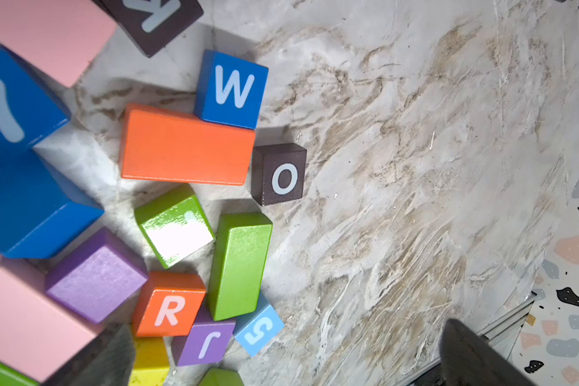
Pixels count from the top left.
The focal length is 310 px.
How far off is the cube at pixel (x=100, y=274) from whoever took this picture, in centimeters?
14 centimeters.

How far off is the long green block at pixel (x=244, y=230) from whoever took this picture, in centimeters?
18 centimeters.

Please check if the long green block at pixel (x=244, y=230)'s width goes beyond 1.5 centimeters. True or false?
True.

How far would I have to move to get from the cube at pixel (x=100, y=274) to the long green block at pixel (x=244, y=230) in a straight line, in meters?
0.07 meters.

